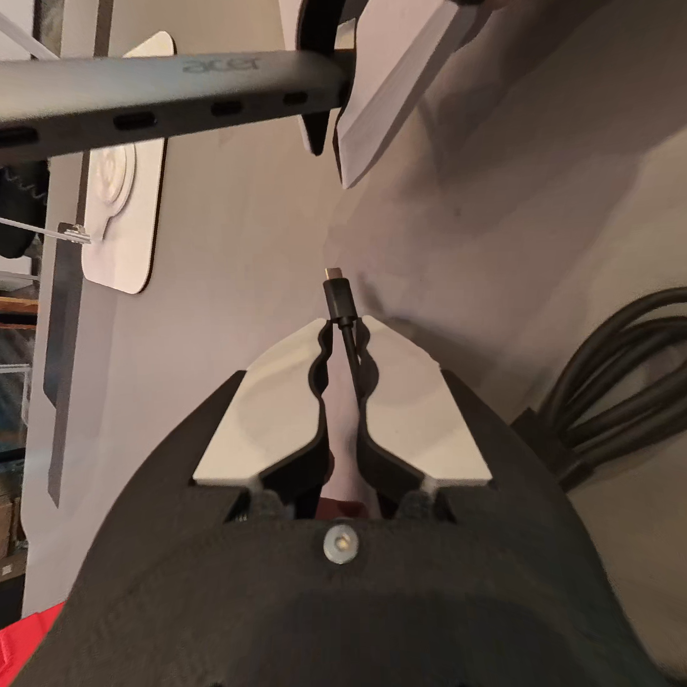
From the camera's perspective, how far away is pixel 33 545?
46.9cm

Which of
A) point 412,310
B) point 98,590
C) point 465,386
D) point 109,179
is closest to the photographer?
point 98,590

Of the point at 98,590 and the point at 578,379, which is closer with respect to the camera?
the point at 98,590

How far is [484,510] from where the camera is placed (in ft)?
0.19

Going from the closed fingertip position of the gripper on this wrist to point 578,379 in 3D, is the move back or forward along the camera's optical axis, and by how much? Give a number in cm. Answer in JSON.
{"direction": "back", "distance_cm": 5.1}

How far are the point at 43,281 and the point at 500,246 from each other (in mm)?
624

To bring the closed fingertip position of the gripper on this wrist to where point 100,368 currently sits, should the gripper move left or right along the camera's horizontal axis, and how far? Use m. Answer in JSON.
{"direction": "left", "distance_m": 0.273}

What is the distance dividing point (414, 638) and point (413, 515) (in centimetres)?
1.8

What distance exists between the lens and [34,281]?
2946 millimetres

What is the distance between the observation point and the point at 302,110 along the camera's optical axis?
8.6 cm

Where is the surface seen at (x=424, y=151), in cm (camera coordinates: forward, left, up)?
(13.0, -3.7, 8.7)

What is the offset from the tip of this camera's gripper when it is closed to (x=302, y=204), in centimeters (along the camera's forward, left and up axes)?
(2.6, 2.4, 7.1)

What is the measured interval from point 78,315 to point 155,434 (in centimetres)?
22.7

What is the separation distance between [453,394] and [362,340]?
0.152ft

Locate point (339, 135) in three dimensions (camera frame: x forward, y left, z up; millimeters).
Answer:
(100, 1, 72)

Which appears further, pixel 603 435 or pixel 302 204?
pixel 302 204

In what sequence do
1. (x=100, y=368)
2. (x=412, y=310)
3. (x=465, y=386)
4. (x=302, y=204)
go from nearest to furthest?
(x=465, y=386)
(x=412, y=310)
(x=302, y=204)
(x=100, y=368)

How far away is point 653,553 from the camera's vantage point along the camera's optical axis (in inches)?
3.54

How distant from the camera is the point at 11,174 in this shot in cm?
105.3

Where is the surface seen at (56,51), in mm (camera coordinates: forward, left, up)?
(2616, 2606, 2648)

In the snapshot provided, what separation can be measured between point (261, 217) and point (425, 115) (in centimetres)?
10.9

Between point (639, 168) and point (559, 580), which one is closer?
point (559, 580)

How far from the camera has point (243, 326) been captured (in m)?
0.20

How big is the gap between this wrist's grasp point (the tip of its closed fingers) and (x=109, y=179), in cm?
31.0

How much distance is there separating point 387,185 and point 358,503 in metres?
0.16

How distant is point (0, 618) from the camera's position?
68.9cm

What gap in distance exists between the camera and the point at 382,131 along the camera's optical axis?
0.312ft
